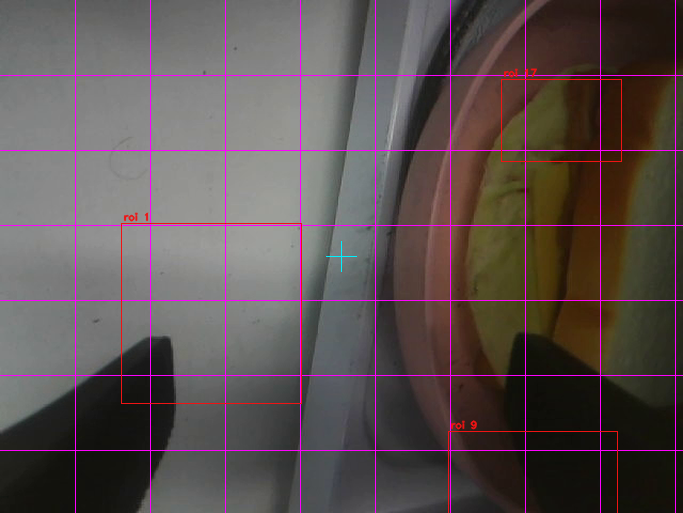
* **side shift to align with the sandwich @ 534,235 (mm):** right: 73
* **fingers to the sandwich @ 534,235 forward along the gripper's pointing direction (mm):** 83
